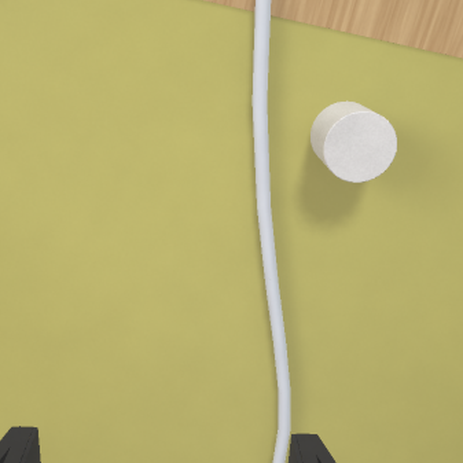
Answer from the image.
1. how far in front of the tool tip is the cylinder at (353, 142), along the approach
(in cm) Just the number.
9.7
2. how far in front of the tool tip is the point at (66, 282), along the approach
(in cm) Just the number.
11.6
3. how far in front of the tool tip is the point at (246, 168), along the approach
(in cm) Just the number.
11.7
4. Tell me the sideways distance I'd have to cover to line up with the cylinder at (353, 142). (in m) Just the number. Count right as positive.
0.058
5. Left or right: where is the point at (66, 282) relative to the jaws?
left
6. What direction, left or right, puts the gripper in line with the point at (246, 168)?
right
